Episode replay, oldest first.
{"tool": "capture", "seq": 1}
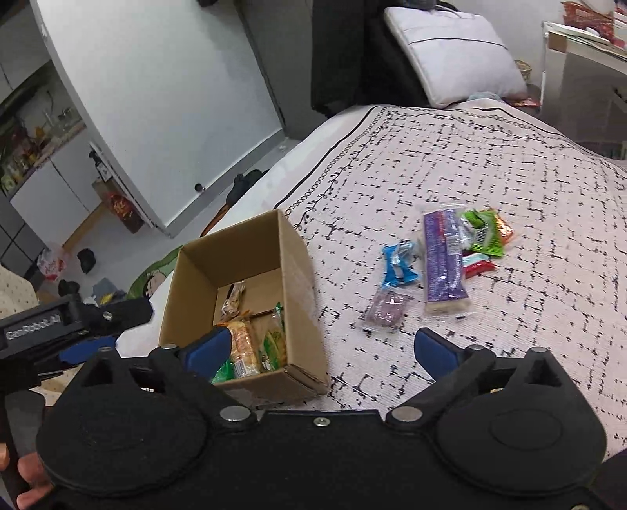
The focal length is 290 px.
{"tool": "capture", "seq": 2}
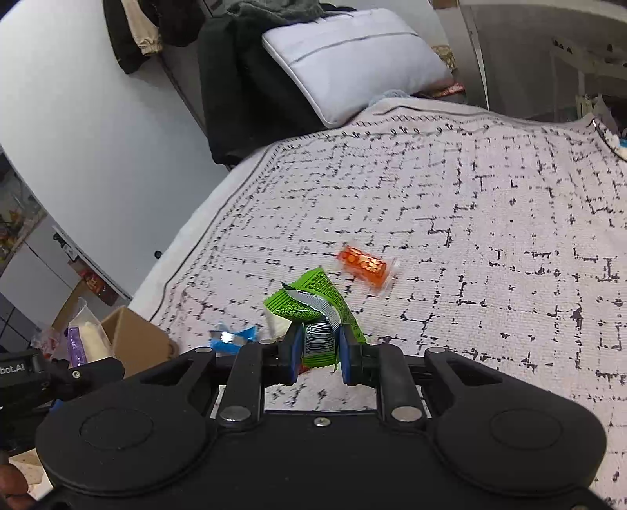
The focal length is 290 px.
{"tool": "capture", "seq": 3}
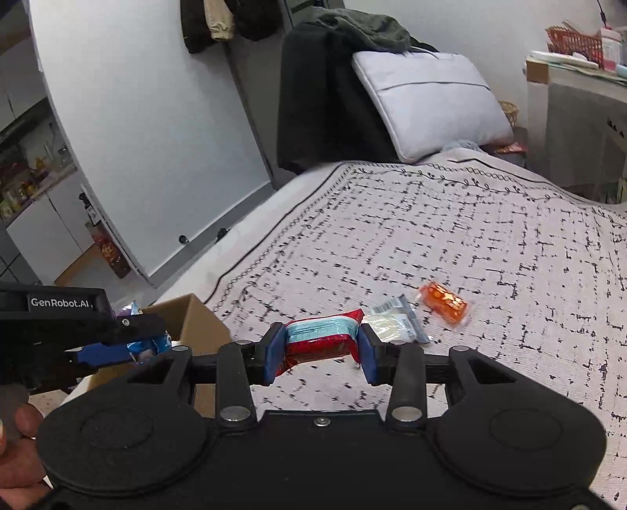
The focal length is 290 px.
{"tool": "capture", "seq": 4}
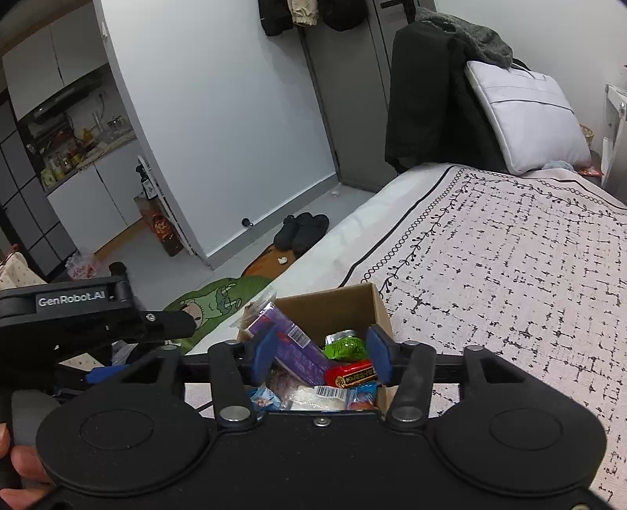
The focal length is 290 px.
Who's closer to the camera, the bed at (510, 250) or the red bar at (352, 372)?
The red bar sits closer.
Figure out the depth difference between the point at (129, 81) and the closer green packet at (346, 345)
by 0.492 m
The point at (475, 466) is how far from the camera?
0.037 m, roughly.
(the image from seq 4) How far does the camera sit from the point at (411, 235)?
Around 0.462 m.
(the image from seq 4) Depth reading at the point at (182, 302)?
I'd estimate 1.207 m.
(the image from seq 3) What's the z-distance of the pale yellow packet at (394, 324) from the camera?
The depth is 0.273 m.
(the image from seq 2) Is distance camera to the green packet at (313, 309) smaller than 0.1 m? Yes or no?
No
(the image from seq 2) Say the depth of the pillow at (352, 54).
Somewhere near 0.480 m.
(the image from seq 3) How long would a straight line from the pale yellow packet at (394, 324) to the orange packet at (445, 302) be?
Around 0.057 m, point to point.
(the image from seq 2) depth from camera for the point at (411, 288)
Close to 0.240 m.
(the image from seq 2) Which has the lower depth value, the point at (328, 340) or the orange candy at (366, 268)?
Looks like the point at (328, 340).
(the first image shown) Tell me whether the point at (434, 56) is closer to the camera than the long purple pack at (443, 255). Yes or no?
No
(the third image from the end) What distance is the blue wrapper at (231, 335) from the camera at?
The camera is 0.270 m from the blue wrapper at (231, 335).
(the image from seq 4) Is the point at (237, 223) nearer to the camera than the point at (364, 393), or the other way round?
That's the point at (364, 393).
